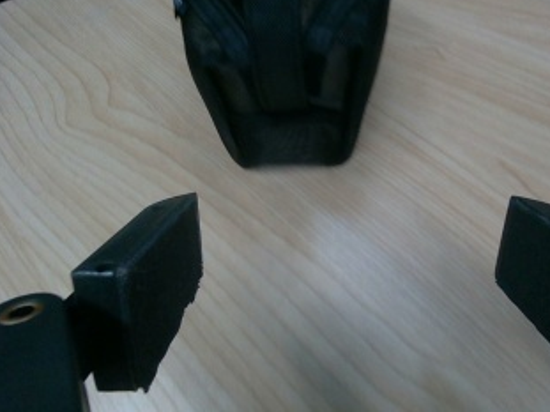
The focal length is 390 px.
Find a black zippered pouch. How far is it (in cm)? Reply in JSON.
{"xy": [283, 43], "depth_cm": 12.9}
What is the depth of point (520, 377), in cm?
12.5
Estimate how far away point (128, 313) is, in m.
0.063
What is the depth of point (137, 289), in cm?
6.6
